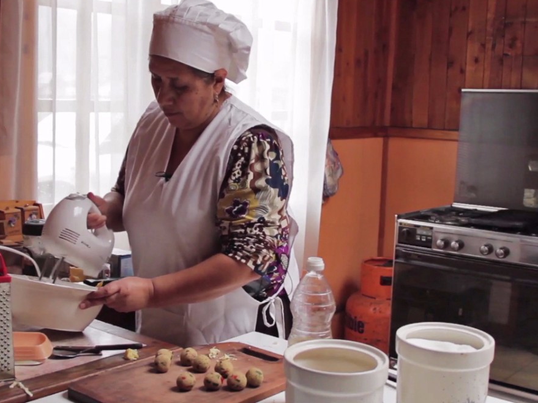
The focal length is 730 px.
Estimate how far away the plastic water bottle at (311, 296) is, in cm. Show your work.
Opposite edges: (316, 256), (310, 340)
Physical size: about 26.5 cm
Size in pixels = sqrt((316 - 310)^2 + (340 - 256)^2) = 84 px
Distance = focal length * physical size / size in pixels = 730 * 26.5 / 84 = 230.3 cm
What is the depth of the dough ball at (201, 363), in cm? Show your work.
Opposite edges: (191, 363), (210, 363)
Physical size: about 3.6 cm
Size in pixels = 210 - 191 = 19 px
Distance = focal length * physical size / size in pixels = 730 * 3.6 / 19 = 138.3 cm
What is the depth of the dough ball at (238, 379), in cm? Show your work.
Opposite edges: (226, 381), (247, 381)
Physical size: about 3.6 cm
Size in pixels = 247 - 226 = 21 px
Distance = focal length * physical size / size in pixels = 730 * 3.6 / 21 = 125.1 cm
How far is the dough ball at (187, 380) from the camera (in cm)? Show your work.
Opposite edges: (185, 372), (185, 391)
Physical size: about 3.4 cm
Size in pixels = 391 - 372 = 19 px
Distance = focal length * physical size / size in pixels = 730 * 3.4 / 19 = 130.6 cm
